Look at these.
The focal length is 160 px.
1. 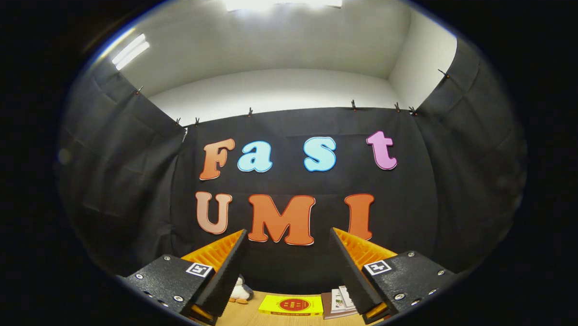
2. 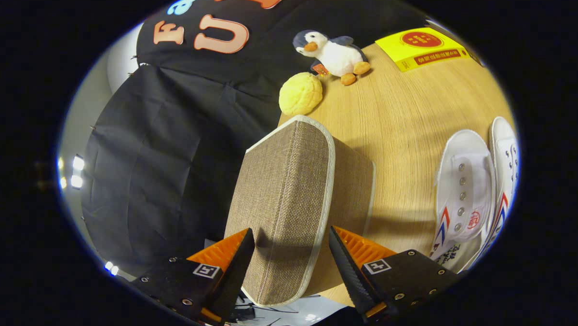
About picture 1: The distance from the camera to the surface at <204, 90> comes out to 2.0 meters.
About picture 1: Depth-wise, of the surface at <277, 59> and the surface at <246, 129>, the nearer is the surface at <246, 129>.
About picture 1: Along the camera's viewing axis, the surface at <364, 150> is 0.9 meters out.
